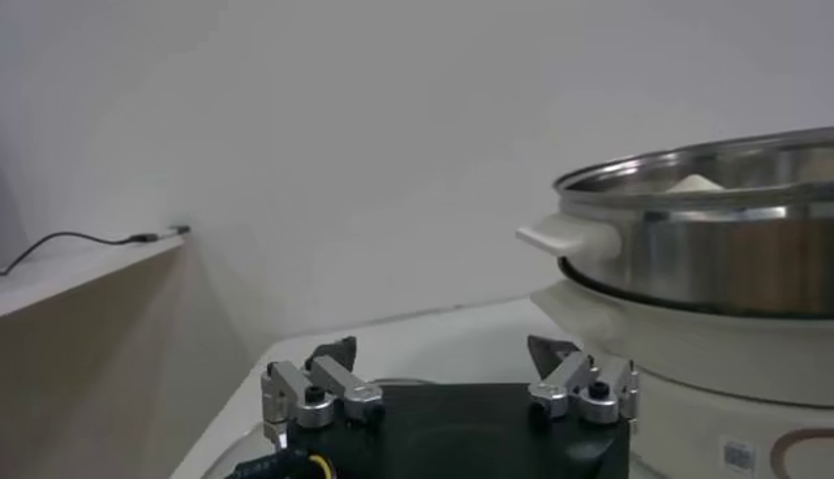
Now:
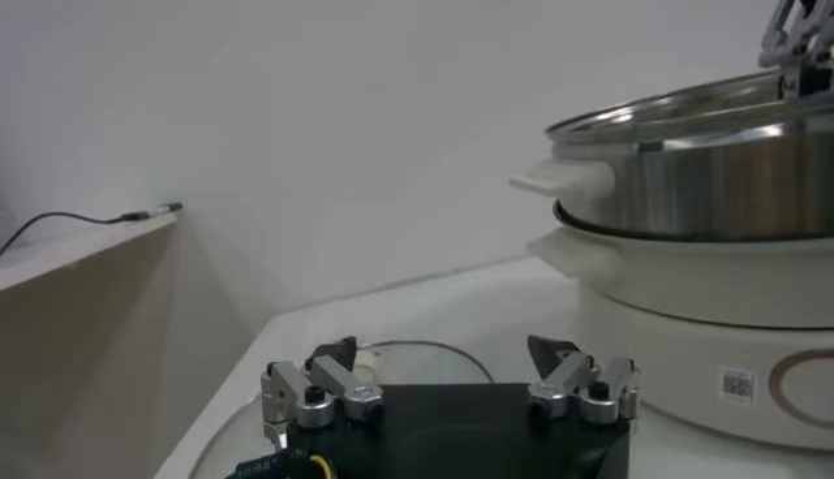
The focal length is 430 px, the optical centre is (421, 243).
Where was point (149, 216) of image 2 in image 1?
[157, 238]
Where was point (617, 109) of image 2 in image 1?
[623, 162]
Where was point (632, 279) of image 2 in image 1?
[635, 341]
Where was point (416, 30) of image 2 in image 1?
[429, 71]
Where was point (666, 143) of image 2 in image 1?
[672, 214]
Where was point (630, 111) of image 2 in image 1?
[636, 164]
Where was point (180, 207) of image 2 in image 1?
[188, 230]
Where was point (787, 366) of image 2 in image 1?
[789, 443]
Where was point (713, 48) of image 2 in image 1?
[718, 101]
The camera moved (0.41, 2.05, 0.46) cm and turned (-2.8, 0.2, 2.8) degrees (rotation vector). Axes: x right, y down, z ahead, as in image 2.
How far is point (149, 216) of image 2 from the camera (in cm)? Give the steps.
Same point in image 1: (157, 238)
Lens distortion: small
Without the rotation = (157, 238) rotated by (2.8, -0.2, -2.8) degrees = (154, 230)
Parallax in y = 230 - 216 = 14 px
Pixels from centre = 230 - 243 = -13 px
Depth = (focal length · move down - pixels from centre · move ahead) / parallax = (430 · 2.05 - (-13) · 0.46) / 14 = (881.5 - (-5.98)) / 14 = 887.48 / 14 = 63.4 cm
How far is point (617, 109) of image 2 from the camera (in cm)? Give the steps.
Same point in image 1: (623, 162)
Lens distortion: small
Without the rotation = (623, 162) rotated by (2.8, -0.2, -2.8) degrees = (619, 130)
Parallax in y = 130 - 109 = 21 px
Pixels from centre = 130 - 243 = -113 px
Depth = (focal length · move down - pixels from centre · move ahead) / parallax = (430 · 2.05 - (-113) · 0.46) / 21 = (881.5 - (-51.98)) / 21 = 933.48 / 21 = 44.5 cm
